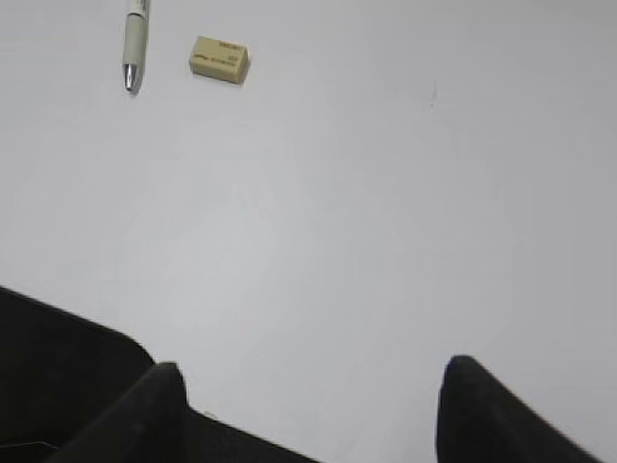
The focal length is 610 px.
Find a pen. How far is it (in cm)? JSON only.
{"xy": [134, 55], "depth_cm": 38.5}
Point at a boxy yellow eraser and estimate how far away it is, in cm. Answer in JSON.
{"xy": [214, 59], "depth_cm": 38.3}
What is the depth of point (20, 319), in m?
1.057
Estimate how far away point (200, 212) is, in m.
0.360
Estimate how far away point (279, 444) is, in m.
0.318
